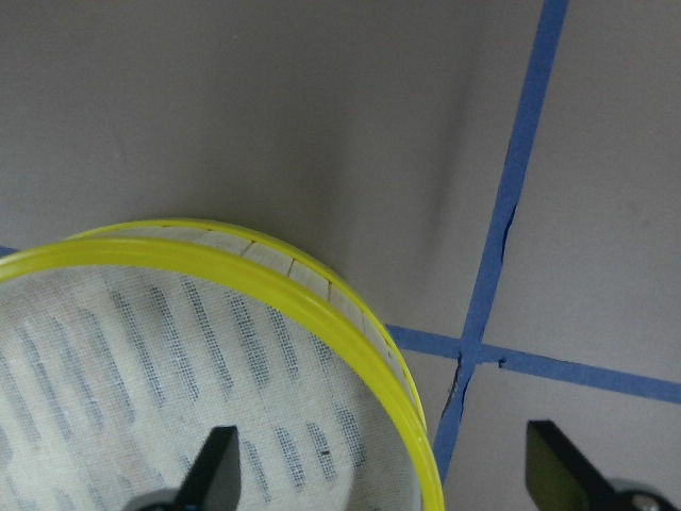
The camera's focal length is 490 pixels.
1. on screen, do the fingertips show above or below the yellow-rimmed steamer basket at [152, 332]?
In the picture, the fingertips are below the yellow-rimmed steamer basket at [152, 332].
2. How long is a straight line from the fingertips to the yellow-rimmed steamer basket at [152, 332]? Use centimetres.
I estimate 9.7 centimetres.
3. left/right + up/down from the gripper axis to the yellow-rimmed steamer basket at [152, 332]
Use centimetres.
It's 8.7 centimetres left and 2.6 centimetres up in the gripper's frame.
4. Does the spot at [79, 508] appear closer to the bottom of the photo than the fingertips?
Yes.
